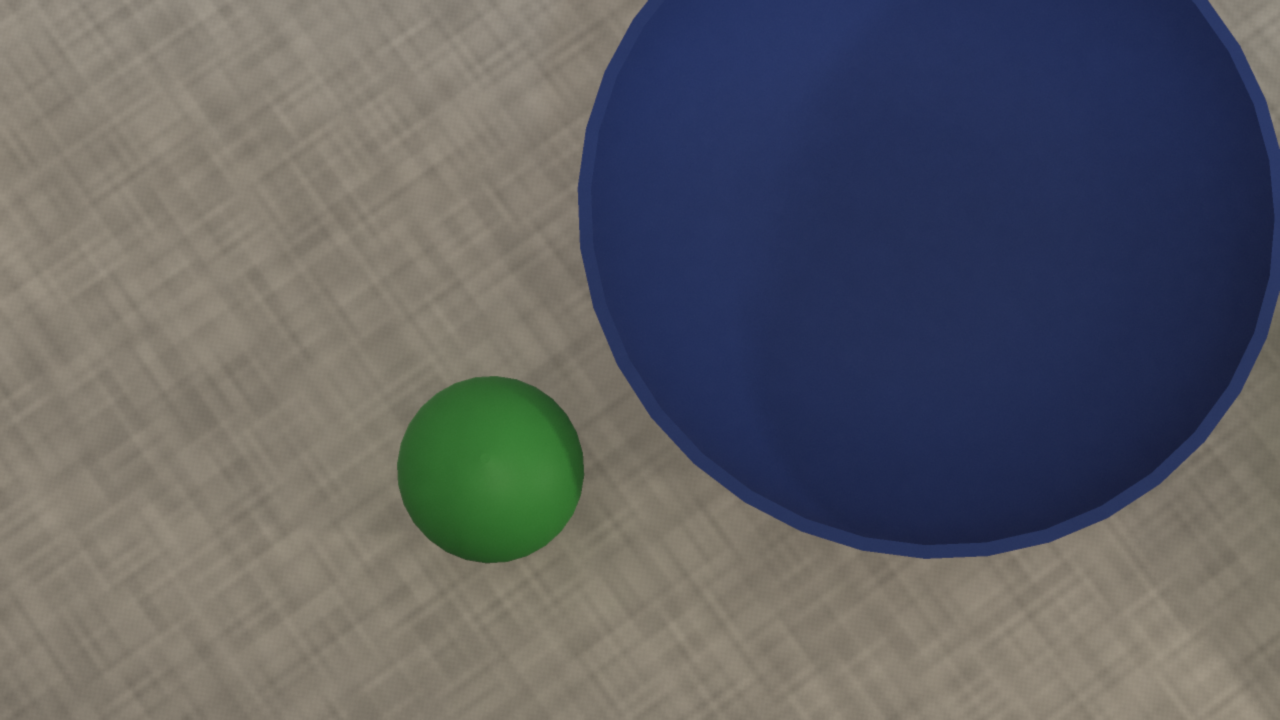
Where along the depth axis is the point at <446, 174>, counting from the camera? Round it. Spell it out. Fifty-four centimetres.
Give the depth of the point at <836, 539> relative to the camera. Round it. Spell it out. Forty-eight centimetres.
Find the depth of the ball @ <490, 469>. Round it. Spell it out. Forty-eight centimetres.
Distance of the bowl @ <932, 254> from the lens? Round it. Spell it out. Fifty-three centimetres.
